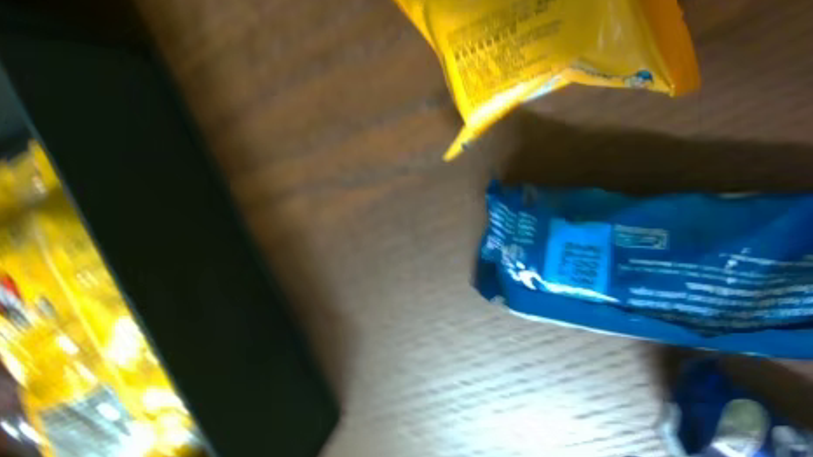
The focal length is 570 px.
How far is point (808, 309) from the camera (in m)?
0.148
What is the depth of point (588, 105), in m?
0.185
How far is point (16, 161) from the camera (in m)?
0.232
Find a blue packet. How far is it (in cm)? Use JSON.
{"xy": [735, 272], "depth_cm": 15.3}
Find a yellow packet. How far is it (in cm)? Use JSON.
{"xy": [526, 39], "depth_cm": 15.5}
